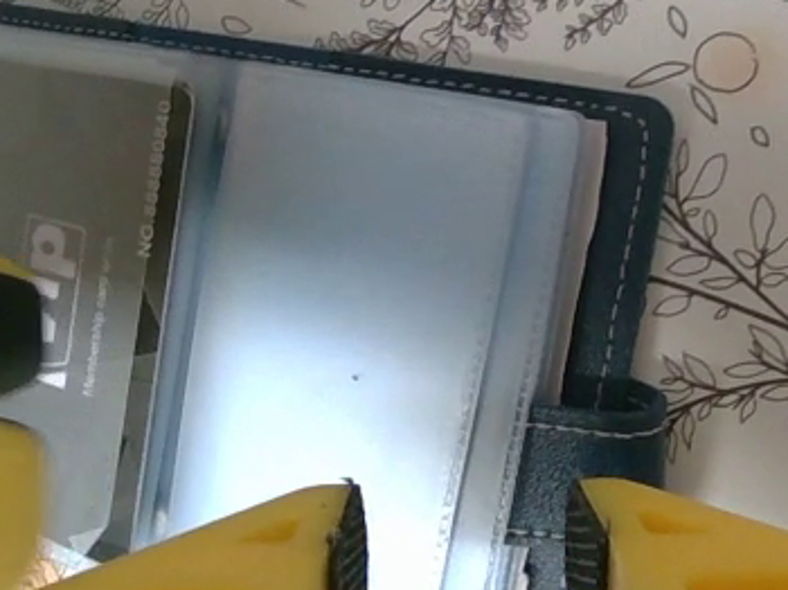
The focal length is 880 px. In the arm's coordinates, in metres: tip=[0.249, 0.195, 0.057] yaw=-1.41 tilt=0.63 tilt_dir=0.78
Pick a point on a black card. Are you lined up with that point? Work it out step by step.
Black card: at (91, 210)
Spot straight below the gripper: (562, 448)
Gap right in the image ~ -0.087 m
Gap up in the image ~ 0.037 m
Image right, in the arm's axes = (cos(yaw), sin(yaw)) = (cos(-1.41), sin(-1.41)) = (0.160, -0.987)
Image up, in the arm's axes = (-sin(yaw), cos(yaw)) = (0.987, 0.160)
Move = gap right * image right + gap up * image up = -0.087 * (0.160, -0.987) + 0.037 * (0.987, 0.160) = (0.023, 0.092) m
Target = tip + move = (0.249, 0.195) + (0.023, 0.092) = (0.272, 0.287) m
Distance to move = sqrt(0.023**2 + 0.092**2) = 0.095 m
Lined up (within 0.02 m)? 0.095 >= 0.02, so no
